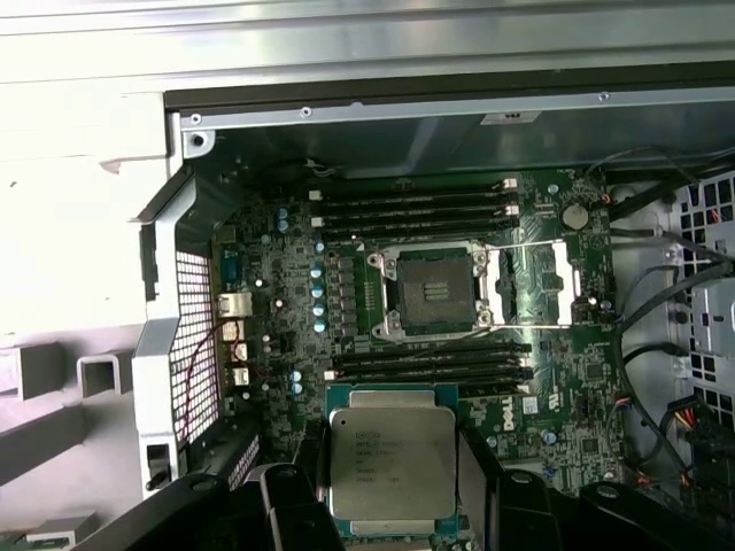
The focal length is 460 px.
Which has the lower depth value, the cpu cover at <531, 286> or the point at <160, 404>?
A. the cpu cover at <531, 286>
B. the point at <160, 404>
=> B
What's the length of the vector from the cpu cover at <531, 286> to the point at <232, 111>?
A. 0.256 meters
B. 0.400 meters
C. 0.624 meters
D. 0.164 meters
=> A
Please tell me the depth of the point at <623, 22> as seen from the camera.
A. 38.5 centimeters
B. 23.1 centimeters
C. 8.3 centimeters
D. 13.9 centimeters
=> A
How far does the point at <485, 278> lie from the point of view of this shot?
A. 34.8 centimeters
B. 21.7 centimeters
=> A
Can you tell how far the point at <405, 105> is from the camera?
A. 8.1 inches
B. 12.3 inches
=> A
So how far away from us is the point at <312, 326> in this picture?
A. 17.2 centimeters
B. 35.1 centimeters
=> B
